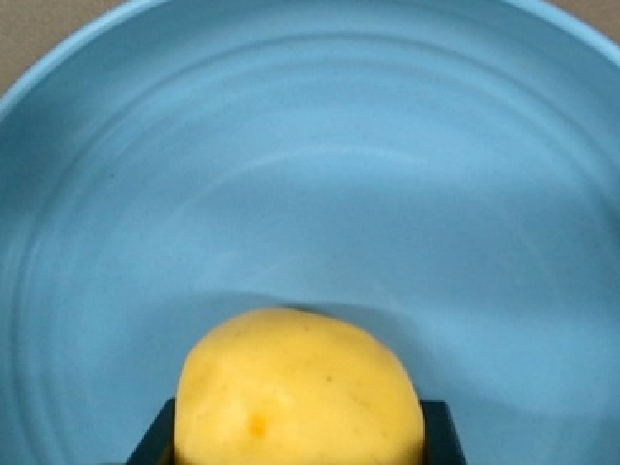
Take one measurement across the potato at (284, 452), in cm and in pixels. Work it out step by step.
Physical size ≈ 5.1 cm
Edges: (175, 450), (423, 455)
Apparent size = √((423 − 175)² + (455 − 450)²) = 248 px
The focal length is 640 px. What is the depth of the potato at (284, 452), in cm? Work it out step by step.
Distance from the camera = focal length × physical size / apparent size = 640 × 5.1 / 248 = 13.2 cm
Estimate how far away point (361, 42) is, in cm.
14.1
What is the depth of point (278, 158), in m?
0.153
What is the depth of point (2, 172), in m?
0.142
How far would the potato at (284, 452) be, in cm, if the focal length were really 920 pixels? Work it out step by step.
Distance from the camera = focal length × physical size / apparent size = 920 × 5.1 / 248 = 18.9 cm
